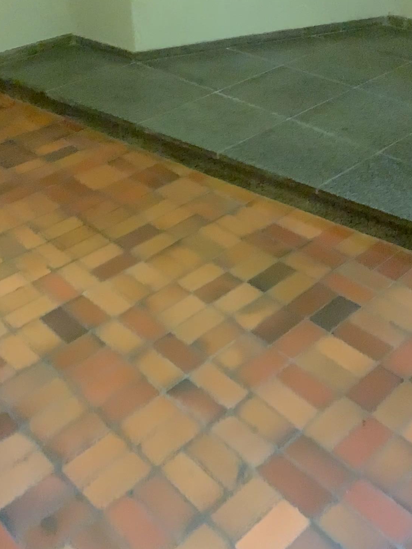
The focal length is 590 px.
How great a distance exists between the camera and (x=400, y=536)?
5.09 ft

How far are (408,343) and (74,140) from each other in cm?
220

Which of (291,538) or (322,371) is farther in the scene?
(322,371)

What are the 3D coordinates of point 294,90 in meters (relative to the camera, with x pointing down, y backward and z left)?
(-1.07, -3.51, -0.51)

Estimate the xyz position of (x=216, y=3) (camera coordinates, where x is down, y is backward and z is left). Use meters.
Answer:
(-1.75, -3.91, -0.06)

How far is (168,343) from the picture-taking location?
2103 millimetres

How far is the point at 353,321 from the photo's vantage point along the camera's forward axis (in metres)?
2.18

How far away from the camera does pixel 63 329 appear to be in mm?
2166

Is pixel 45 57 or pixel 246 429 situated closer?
pixel 246 429

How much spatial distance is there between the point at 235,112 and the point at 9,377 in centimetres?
197

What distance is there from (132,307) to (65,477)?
2.46 feet

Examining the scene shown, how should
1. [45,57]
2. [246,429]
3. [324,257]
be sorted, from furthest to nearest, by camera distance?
[45,57] → [324,257] → [246,429]

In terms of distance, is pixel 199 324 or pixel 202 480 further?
pixel 199 324

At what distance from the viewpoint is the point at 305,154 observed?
2878mm

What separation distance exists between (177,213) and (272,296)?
717mm

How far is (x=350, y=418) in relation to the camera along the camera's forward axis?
184 centimetres

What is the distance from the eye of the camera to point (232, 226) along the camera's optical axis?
268cm

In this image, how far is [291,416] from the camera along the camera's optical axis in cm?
185

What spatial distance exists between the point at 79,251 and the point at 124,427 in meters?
0.98

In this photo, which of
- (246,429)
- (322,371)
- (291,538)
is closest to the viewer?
(291,538)

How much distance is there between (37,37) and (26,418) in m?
3.07

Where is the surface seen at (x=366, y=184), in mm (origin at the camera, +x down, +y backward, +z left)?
(-392, -2653, -705)

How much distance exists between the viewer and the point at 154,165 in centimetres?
313
